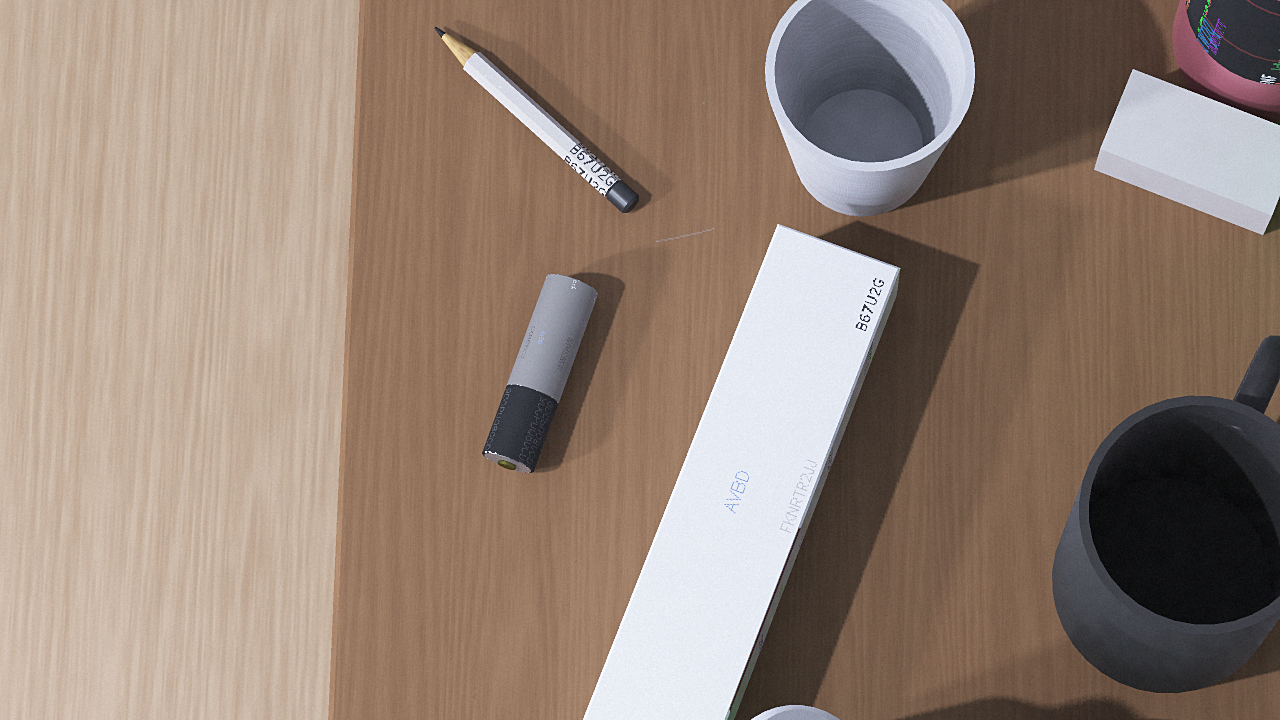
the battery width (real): 0.02 meters
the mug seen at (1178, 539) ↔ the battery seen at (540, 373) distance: 0.22 meters
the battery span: 0.07 meters
